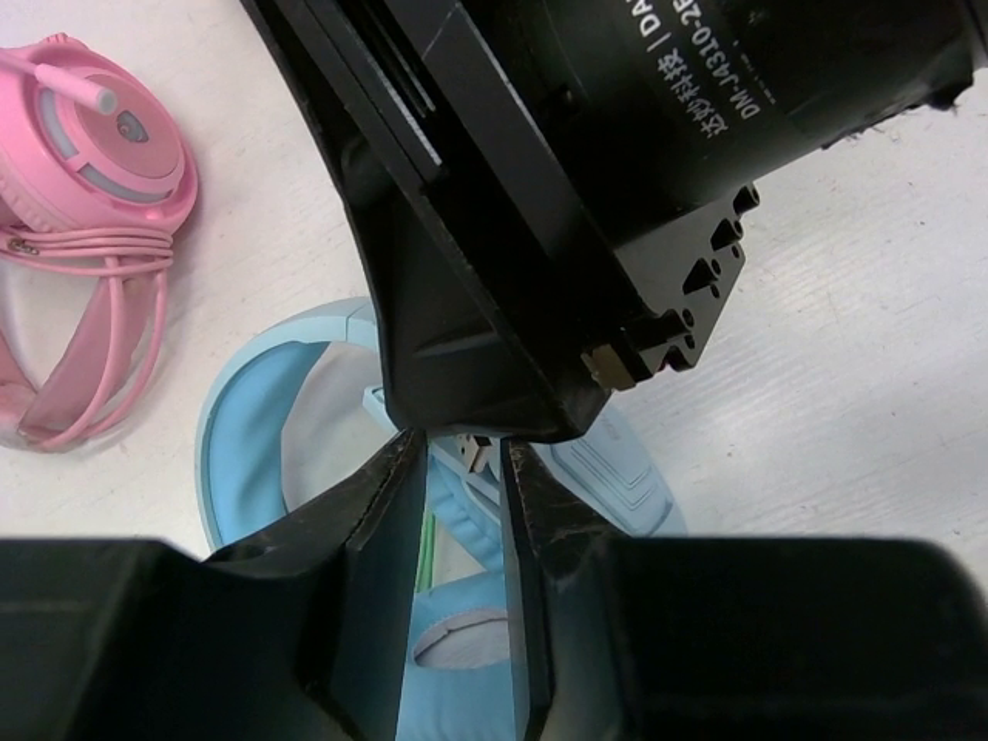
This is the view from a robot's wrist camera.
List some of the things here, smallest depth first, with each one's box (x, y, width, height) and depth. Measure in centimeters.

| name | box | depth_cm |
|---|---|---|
| blue headphones | [196, 298, 489, 443] | 25.6 |
| pink headphones | [0, 34, 198, 417] | 28.3 |

